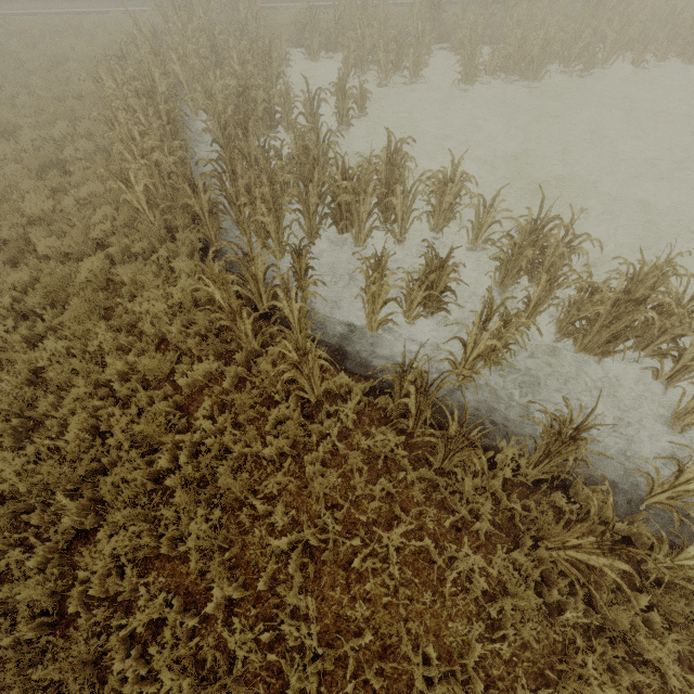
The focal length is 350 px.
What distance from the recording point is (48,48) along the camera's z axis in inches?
585

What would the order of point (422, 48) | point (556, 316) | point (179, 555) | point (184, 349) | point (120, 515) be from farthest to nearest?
1. point (422, 48)
2. point (556, 316)
3. point (184, 349)
4. point (179, 555)
5. point (120, 515)

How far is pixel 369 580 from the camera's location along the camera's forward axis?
4.15 meters

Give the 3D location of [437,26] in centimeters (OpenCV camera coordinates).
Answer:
(328, -1162, 1259)

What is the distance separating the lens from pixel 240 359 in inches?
222

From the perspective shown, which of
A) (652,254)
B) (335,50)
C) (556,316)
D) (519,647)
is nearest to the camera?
(519,647)

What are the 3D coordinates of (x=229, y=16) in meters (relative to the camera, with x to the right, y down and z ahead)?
(-4.69, -13.17, 13.84)

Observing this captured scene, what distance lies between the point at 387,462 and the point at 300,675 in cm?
244

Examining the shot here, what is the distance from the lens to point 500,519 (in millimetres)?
4410

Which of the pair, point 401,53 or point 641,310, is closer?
point 641,310

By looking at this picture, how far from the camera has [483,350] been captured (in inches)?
192

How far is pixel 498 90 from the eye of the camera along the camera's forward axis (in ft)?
38.9

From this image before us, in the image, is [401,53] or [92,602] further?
[401,53]

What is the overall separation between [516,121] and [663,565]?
11.8 metres

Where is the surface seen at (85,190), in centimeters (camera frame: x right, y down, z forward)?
(-620, -371, 821)

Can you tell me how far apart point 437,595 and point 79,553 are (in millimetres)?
4557

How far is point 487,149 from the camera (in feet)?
32.9

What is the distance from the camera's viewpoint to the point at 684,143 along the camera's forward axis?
9.56m

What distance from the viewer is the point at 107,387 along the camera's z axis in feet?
18.8

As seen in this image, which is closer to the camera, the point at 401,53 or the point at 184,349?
the point at 184,349

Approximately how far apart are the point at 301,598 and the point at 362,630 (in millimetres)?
765

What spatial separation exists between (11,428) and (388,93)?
46.2 feet

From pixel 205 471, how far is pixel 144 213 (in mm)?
5750
